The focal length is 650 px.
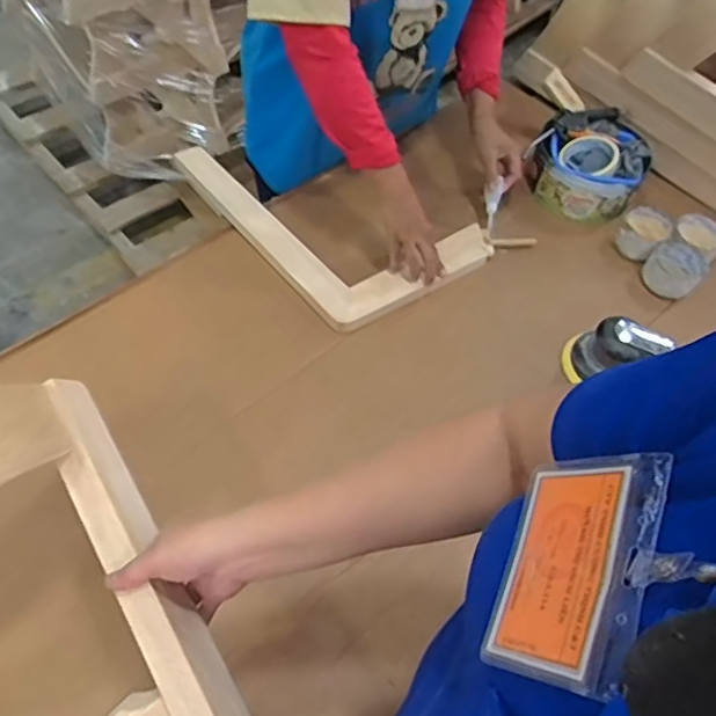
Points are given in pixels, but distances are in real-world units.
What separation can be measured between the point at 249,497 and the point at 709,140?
35.74 inches

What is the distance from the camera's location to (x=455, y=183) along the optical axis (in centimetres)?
112.0

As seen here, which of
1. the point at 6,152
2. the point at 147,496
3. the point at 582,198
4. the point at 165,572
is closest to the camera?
the point at 165,572

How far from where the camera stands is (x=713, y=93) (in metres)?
1.002

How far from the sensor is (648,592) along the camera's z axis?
0.243 meters

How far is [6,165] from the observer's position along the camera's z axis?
202.1 centimetres

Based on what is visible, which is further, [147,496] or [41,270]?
[41,270]

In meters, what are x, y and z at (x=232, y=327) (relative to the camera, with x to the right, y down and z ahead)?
(-0.180, -0.044, 0.923)

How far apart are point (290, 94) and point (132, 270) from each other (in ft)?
3.001

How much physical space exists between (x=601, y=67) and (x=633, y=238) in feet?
1.081

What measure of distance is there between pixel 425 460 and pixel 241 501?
0.408 meters

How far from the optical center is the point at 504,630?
0.299 meters

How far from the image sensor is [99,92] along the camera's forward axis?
154.2 centimetres

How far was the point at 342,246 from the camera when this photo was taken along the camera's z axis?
1.029 meters

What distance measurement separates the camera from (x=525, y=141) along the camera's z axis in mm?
1185

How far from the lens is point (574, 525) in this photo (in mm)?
296

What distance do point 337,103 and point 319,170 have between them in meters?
0.265

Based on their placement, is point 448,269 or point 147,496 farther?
point 448,269

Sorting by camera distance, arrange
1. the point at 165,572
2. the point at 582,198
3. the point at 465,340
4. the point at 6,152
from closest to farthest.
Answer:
the point at 165,572 → the point at 465,340 → the point at 582,198 → the point at 6,152

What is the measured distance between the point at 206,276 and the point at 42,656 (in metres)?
0.535

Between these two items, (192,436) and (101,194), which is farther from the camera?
(101,194)

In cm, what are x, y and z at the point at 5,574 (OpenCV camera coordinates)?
(-40.7, 24.9, 74.5)

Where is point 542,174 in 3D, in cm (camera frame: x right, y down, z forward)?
(30.9, -30.8, 108.1)
